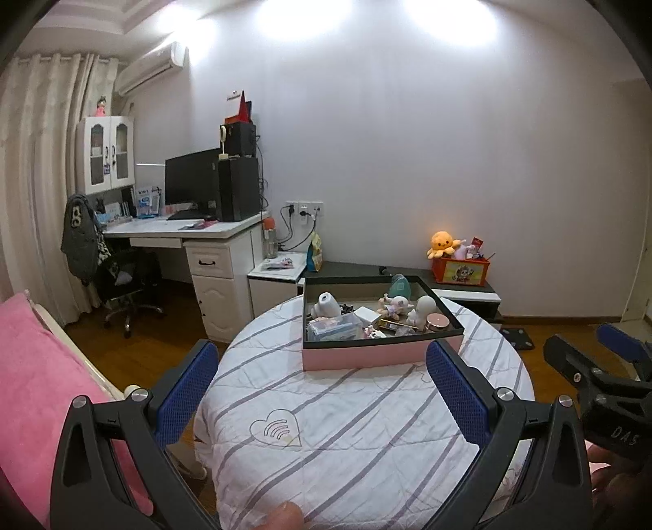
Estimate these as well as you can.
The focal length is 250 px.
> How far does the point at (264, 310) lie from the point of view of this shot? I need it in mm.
1499 mm
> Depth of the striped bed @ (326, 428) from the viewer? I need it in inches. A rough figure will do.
11 in
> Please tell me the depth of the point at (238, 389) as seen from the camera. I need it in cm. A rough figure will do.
33 cm
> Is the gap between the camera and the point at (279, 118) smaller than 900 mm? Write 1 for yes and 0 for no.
0
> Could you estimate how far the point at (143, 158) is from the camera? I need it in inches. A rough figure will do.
68 in
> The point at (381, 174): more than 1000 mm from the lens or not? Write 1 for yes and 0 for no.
1
